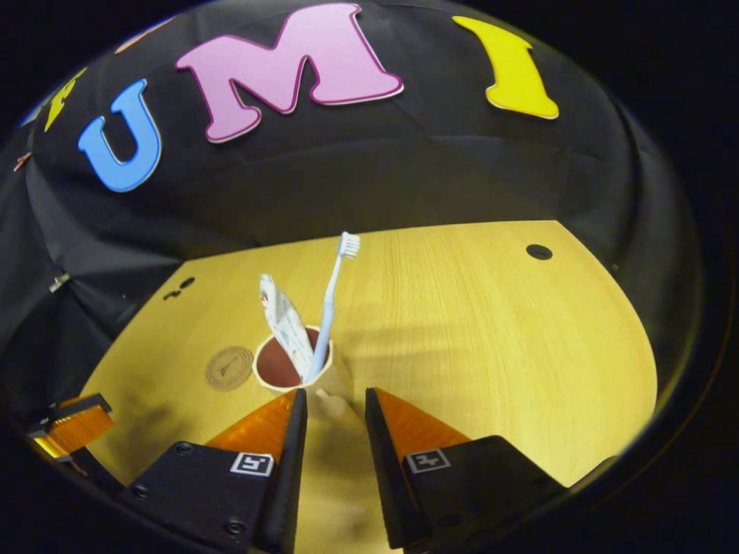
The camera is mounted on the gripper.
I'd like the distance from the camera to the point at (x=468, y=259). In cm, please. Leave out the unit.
39.9

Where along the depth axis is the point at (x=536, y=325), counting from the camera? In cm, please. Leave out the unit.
26.3

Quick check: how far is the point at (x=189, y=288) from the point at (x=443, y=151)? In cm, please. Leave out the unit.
67.5

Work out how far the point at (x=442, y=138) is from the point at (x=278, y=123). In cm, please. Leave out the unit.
28.0

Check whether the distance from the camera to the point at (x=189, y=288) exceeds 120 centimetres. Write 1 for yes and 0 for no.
0

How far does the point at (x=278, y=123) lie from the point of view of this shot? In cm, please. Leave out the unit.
32.3

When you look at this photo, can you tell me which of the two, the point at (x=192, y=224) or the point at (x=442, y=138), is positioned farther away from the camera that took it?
point at (x=192, y=224)

